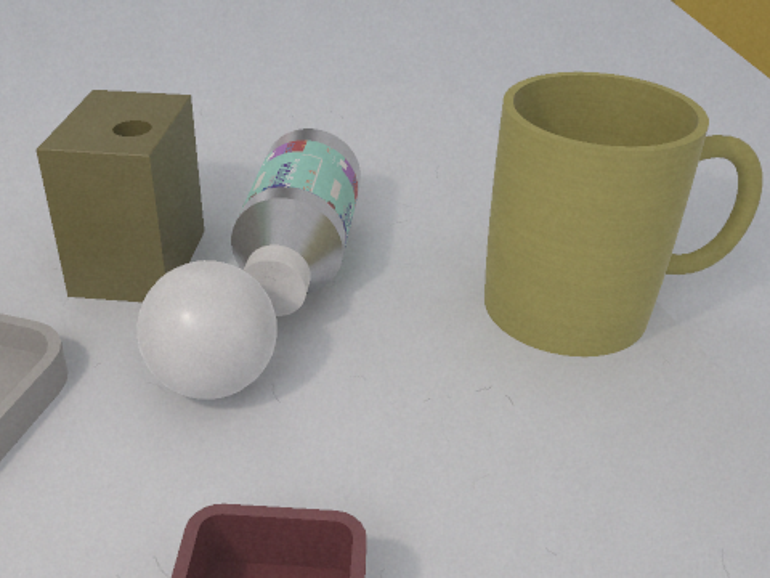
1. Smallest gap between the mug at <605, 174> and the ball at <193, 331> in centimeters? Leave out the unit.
11
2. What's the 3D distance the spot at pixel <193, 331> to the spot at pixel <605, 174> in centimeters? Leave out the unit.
17
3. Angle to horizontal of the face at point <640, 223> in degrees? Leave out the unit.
89
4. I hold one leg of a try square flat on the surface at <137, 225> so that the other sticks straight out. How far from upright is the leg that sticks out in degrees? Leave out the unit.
90
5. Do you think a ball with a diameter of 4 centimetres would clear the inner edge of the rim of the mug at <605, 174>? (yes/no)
Yes.
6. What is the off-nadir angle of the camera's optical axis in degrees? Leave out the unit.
55
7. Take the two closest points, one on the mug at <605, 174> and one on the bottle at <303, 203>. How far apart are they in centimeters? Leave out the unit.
7
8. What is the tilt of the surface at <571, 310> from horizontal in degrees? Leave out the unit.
87
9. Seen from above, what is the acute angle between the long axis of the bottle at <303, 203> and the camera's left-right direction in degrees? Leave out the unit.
85
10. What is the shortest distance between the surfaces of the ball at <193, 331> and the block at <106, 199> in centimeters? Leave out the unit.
4
